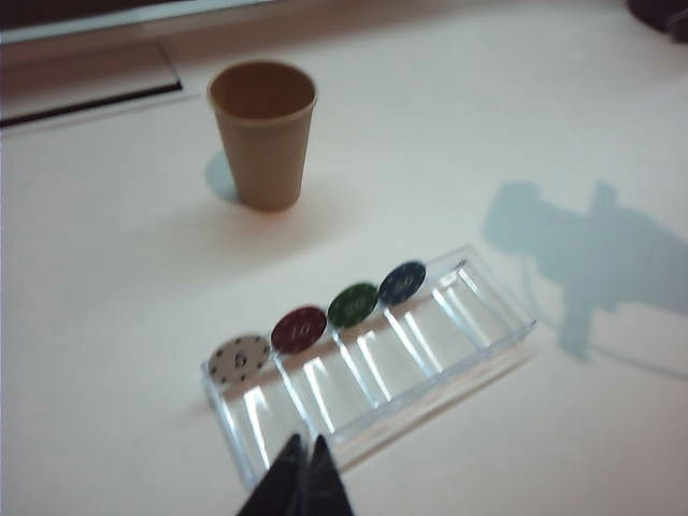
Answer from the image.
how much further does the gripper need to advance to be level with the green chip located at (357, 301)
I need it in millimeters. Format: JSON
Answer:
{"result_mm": 201}
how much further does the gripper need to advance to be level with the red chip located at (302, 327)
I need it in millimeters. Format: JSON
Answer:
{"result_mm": 182}
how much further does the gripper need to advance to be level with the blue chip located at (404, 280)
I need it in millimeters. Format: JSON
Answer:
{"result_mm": 221}
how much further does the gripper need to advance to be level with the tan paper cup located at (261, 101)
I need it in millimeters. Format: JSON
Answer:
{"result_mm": 322}
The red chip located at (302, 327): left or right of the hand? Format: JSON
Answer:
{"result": "left"}
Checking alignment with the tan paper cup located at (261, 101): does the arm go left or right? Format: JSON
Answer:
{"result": "left"}
